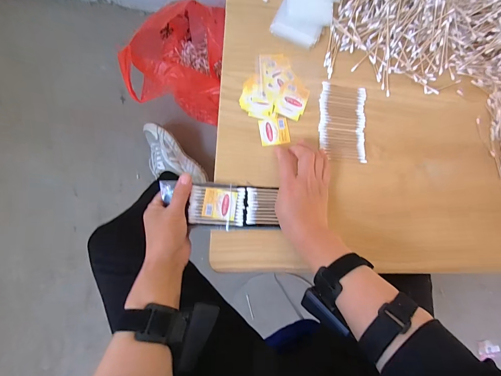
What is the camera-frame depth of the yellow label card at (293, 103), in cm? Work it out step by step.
Edges: (300, 83), (284, 117)
Physical size parallel to the image plane ≈ 5.7 cm
Size in the image = sqrt((300 - 284)^2 + (117 - 83)^2) = 38 px
Focal length ≈ 270 px
Depth = focal length * physical size / size in the image = 270 * 5.7 / 38 = 40.5 cm
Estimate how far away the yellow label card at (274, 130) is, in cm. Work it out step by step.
Edges: (259, 133), (288, 128)
Physical size parallel to the image plane ≈ 4.3 cm
Size in the image = sqrt((288 - 259)^2 + (133 - 128)^2) = 29 px
Depth = focal length * physical size / size in the image = 270 * 4.3 / 29 = 40.0 cm
